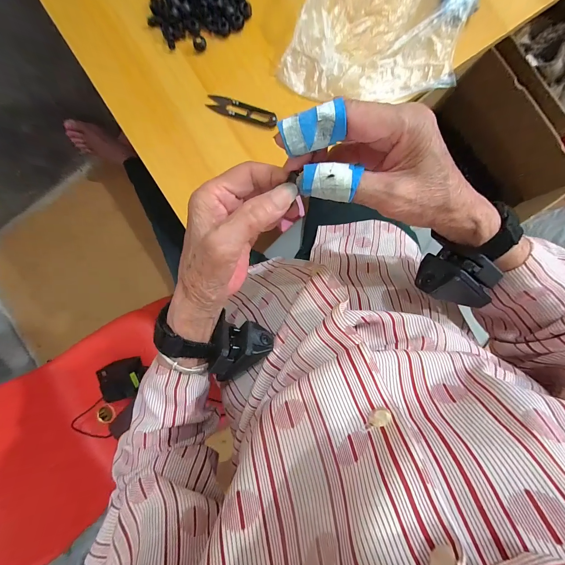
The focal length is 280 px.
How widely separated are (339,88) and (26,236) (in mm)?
1047

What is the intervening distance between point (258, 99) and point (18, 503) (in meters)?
0.775

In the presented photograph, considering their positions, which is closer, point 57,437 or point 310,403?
point 310,403

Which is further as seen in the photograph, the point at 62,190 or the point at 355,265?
the point at 62,190

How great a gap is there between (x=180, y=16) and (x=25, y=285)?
3.097 feet

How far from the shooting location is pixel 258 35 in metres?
0.377

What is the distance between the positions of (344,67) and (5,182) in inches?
41.23

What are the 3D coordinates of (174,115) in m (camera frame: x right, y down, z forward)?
(-0.149, -0.231, 0.381)

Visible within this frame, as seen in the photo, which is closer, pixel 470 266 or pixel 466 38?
pixel 470 266

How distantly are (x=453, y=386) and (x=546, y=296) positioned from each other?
11.9 cm

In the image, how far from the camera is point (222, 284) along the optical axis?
202mm

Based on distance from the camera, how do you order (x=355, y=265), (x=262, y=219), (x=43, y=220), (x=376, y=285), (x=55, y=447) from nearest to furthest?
(x=262, y=219)
(x=376, y=285)
(x=355, y=265)
(x=55, y=447)
(x=43, y=220)

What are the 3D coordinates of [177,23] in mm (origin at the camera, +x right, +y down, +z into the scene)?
(-143, -352, 375)

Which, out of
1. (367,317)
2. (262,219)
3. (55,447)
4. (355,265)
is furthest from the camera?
(55,447)

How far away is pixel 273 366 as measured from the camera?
0.256 m

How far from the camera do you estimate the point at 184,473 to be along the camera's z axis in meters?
0.241

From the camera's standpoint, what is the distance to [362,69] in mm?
352

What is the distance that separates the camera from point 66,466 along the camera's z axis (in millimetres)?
551

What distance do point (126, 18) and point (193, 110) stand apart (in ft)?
0.531

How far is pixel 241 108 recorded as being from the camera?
1.233 ft

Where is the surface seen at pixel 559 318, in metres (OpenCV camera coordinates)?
(0.234, 0.031, 0.233)

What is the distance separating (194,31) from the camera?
14.68 inches

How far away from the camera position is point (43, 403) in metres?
0.543
